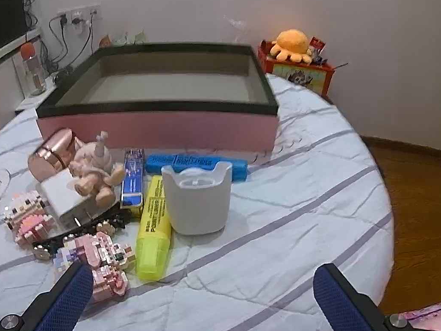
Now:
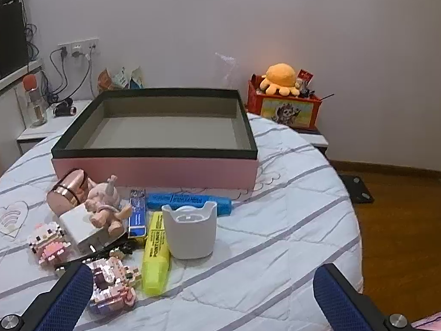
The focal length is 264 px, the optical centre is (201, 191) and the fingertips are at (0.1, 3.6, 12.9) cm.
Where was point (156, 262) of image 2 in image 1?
[154, 238]
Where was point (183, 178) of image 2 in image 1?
[189, 137]
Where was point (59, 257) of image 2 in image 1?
[37, 233]
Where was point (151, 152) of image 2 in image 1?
[151, 105]
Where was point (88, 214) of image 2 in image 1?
[73, 180]
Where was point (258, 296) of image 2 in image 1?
[283, 283]
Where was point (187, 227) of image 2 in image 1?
[194, 194]
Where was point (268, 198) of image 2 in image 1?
[290, 163]
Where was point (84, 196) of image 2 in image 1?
[71, 160]
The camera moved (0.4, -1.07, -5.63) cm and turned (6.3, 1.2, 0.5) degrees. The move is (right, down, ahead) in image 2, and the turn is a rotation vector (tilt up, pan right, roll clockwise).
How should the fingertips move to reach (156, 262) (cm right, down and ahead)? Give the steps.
Same point in image 1: (154, 238)
Lens distortion: small
Without the rotation = (154, 238) rotated by (-6.3, -1.2, -0.5) degrees = (148, 269)
Parallax in x = 148 - 156 = -8 px, too small to triangulate
Estimated depth ≈ 25.1 cm
Right of the camera ≈ -4.5 cm
Down from the camera ≈ 7.0 cm
Offset = (right, down, depth) - fingertips = (-4.5, 7.0, 25.1) - (0.1, 3.6, 12.9) = (-4.6, 3.4, 12.2) cm
Is that point where the fingertips would close? no
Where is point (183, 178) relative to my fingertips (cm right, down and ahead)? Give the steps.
Same point in image 1: (189, 137)
Lens distortion: too large to triangulate
Estimated depth ≈ 34.9 cm
Right of the camera = (x - centre x) × depth / focal length = (183 - 201) × 34.9 / 264 = -2.4 cm
Down from the camera = (y - centre y) × depth / focal length = (178 - 191) × 34.9 / 264 = -1.7 cm
Offset = (right, down, depth) - fingertips = (-2.4, -1.7, 34.9) - (0.1, 3.6, 12.9) = (-2.5, -5.3, 22.0) cm
Is that point where the fingertips would close? no
